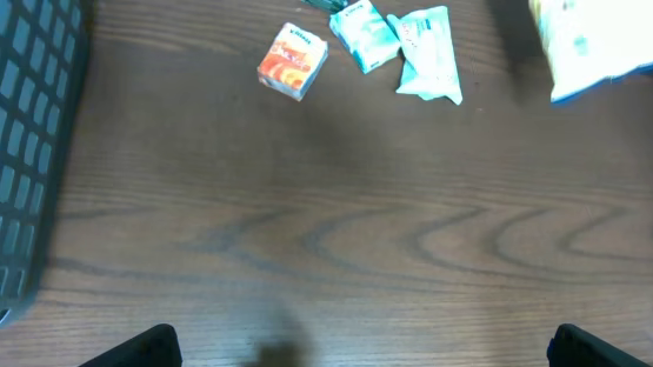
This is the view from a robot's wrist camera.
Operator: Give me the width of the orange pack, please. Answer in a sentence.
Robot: Measured across, the orange pack comes to 2.2 inches.
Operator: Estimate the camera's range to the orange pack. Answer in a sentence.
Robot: The image puts the orange pack at a depth of 16.5 inches.
